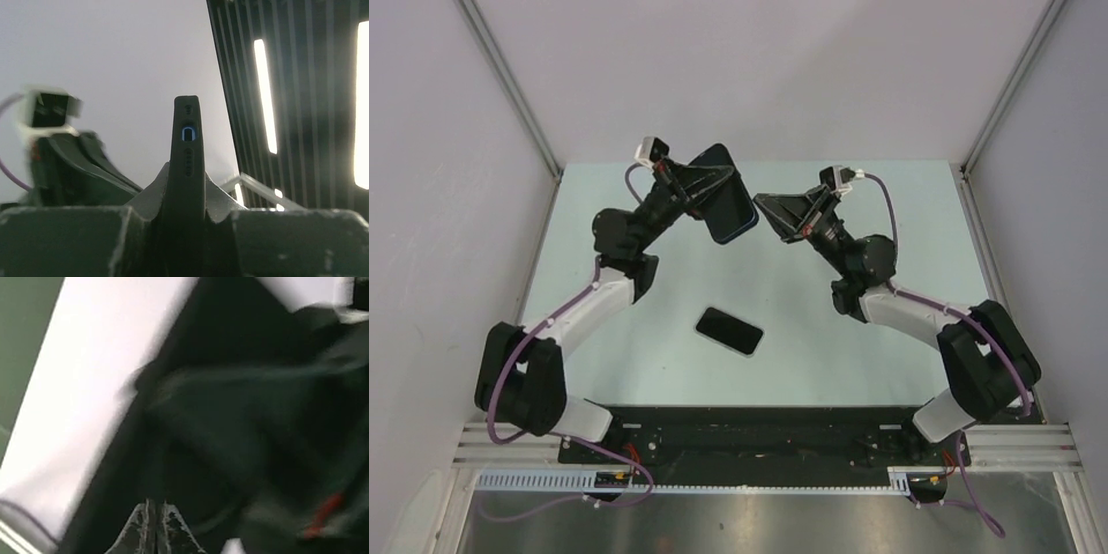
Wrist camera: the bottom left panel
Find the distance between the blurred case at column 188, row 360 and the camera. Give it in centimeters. 18.2 cm
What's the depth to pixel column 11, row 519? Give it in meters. 0.974 m
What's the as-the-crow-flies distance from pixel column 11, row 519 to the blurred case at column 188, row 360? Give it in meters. 0.888 m
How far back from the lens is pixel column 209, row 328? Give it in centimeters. 18.4 cm
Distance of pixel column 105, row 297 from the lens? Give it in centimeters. 82.5 cm
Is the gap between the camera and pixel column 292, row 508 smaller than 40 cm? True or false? true
